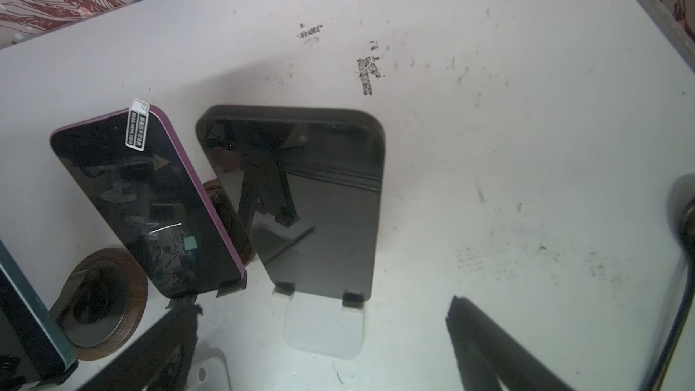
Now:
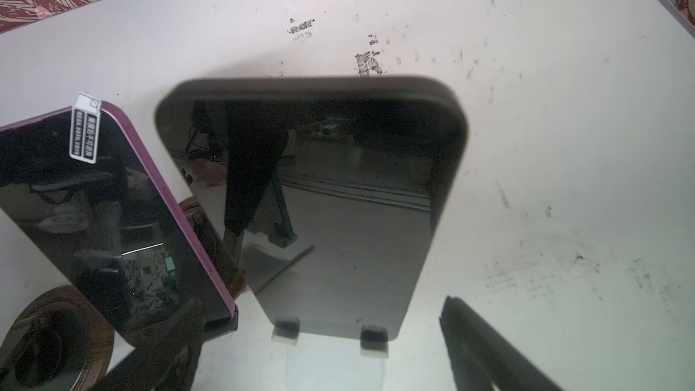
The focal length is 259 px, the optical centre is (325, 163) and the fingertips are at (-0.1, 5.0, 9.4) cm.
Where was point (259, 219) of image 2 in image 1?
[268, 202]
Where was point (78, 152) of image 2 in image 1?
[131, 142]
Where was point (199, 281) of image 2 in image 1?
[216, 248]
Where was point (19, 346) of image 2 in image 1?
[77, 291]
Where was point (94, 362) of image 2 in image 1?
[132, 309]
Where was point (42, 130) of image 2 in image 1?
[107, 125]
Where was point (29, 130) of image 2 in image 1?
[99, 124]
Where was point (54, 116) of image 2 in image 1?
[116, 115]
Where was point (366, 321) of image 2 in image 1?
[350, 289]
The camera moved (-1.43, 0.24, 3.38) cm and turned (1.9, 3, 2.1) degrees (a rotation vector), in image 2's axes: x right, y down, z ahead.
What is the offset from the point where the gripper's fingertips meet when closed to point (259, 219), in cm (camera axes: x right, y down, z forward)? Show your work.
Same point in image 1: (268, 202)
Lens distortion: small
Corrected for the turn = (268, 202) rotated by (-1.9, -3, -2.1) degrees = (255, 214)
Shift in y = 214 - 219 = -5 px, too small to triangulate
Estimated depth: about 8.3 cm
Right of the camera = (x - centre x) * depth / focal length = (259 - 325) * 8.3 / 259 = -2.1 cm
Down from the camera = (y - centre y) * depth / focal length = (219 - 163) * 8.3 / 259 = 1.8 cm
Offset = (right, down, depth) - fingertips = (-2.1, 1.8, 8.3) - (-0.1, 5.0, 9.4) = (-2.0, -3.2, -1.1) cm
Between the fingers? no
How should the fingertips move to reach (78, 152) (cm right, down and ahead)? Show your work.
Same point in image 1: (131, 142)
Lens distortion: small
Corrected for the turn = (131, 142) rotated by (-1.9, -3, -2.1) degrees = (109, 158)
Shift in x = 109 - 78 = 31 px
Pixels from centre = 109 - 325 = -216 px
Depth = (focal length * move right - pixels from centre * move ahead) / shift = (259 * (-1.43) - (-216) * 3.38) / 31 = (-370.37 - (-730.08)) / 31 = 359.71 / 31 = 11.6 cm
Right of the camera = (x - centre x) * depth / focal length = (78 - 325) * 11.6 / 259 = -11.1 cm
Down from the camera = (y - centre y) * depth / focal length = (152 - 163) * 11.6 / 259 = -0.5 cm
Offset = (right, down, depth) - fingertips = (-11.1, -0.5, 11.6) - (-0.1, 5.0, 9.4) = (-11.0, -5.5, 2.2) cm
Between the fingers? no
